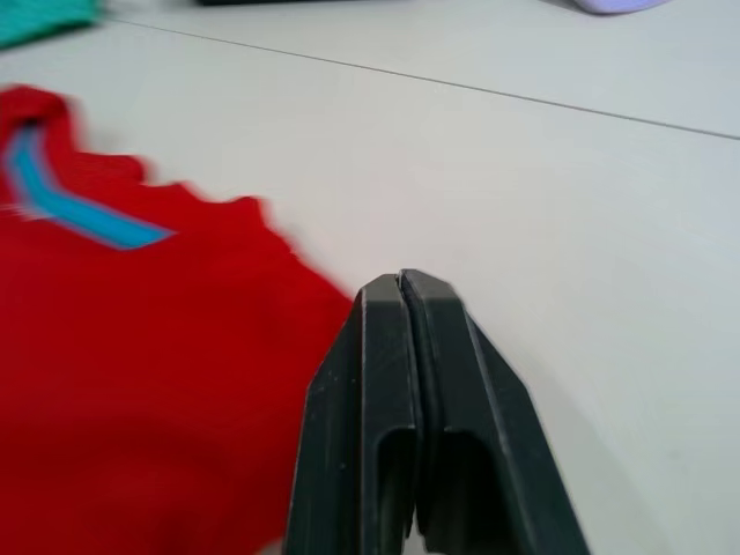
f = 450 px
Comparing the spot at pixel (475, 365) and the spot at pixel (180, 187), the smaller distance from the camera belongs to the spot at pixel (475, 365).
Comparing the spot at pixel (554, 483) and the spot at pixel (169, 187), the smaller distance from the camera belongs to the spot at pixel (554, 483).
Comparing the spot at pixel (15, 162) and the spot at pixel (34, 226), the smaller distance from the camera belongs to the spot at pixel (34, 226).
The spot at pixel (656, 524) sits 8.9 cm from the camera.
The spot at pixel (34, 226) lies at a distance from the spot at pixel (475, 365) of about 17.7 cm.
